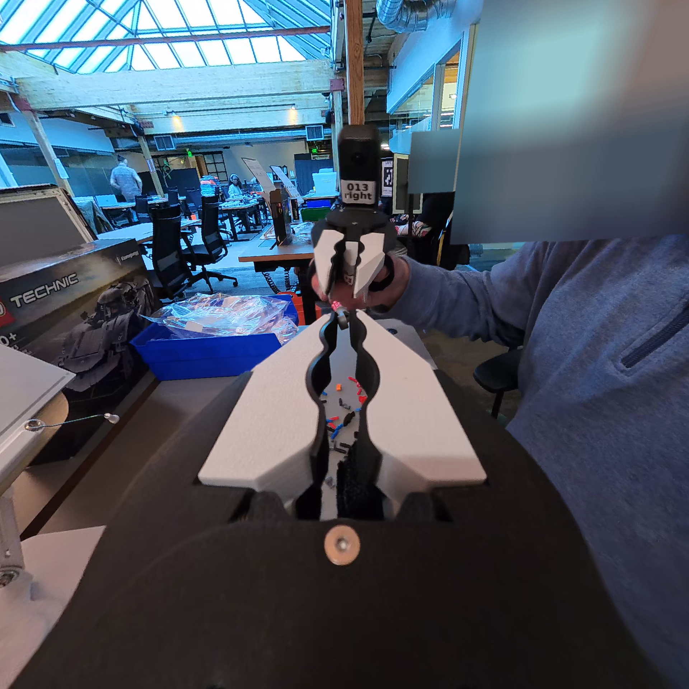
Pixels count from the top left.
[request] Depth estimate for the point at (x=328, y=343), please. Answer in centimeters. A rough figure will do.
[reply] 12 centimetres
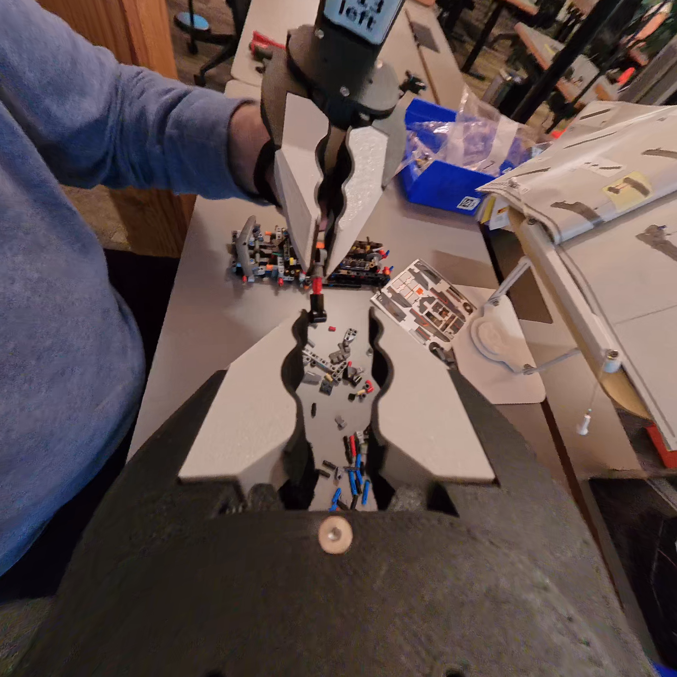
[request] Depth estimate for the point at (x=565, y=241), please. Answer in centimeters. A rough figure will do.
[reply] 35 centimetres
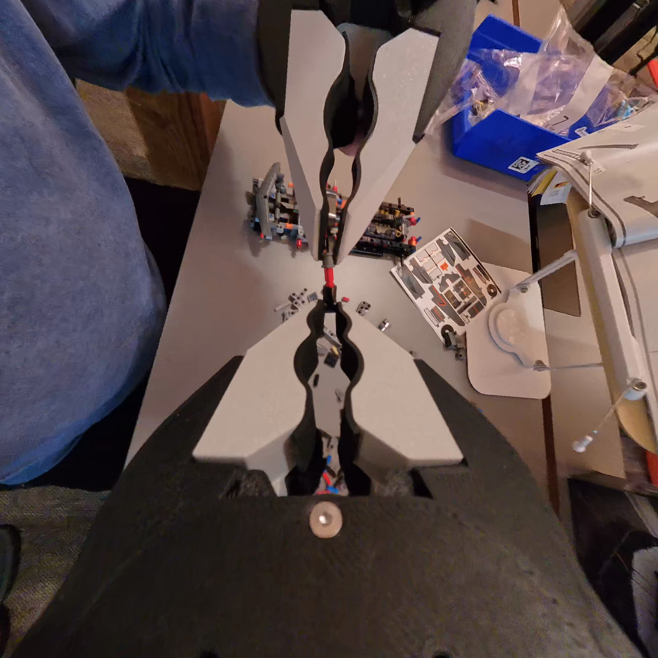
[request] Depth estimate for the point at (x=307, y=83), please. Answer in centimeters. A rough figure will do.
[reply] 12 centimetres
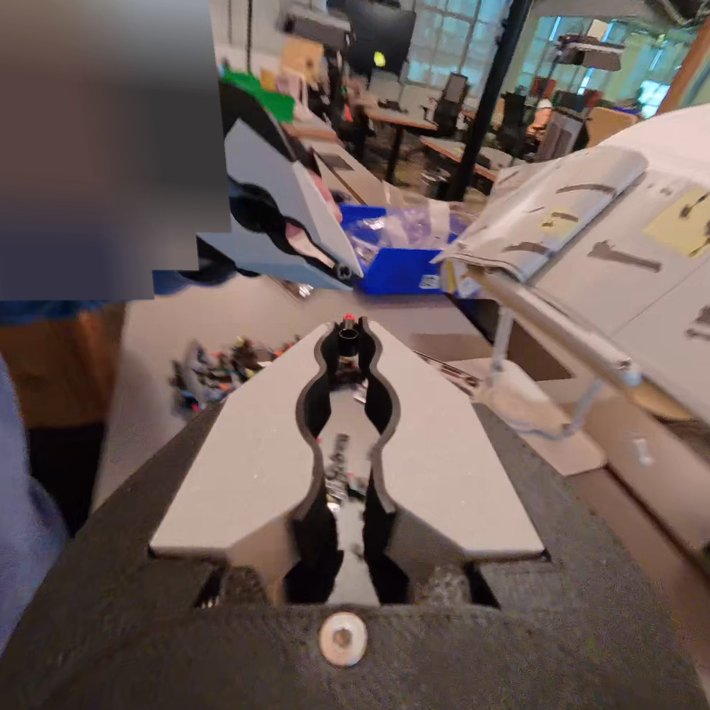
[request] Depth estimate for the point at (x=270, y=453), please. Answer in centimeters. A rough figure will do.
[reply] 8 centimetres
